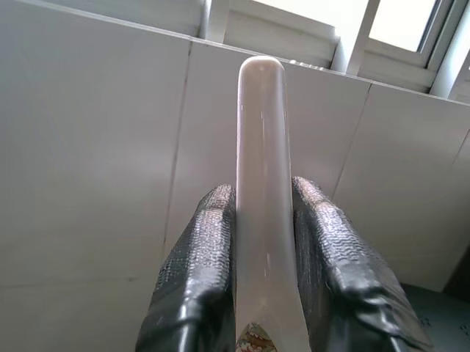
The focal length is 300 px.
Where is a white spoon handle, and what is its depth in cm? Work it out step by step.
Location: (261, 198)
Opposite edges: (235, 208), (292, 203)
Size in pixels = sqrt((292 - 235)^2 + (208 - 203)^2) = 57 px
True size: about 1.7 cm
Distance from the camera = focal length * true size / size in pixels = 300 * 1.7 / 57 = 8.9 cm
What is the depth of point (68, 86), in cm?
22.5
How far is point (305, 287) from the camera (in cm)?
7.4
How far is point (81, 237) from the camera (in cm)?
28.6
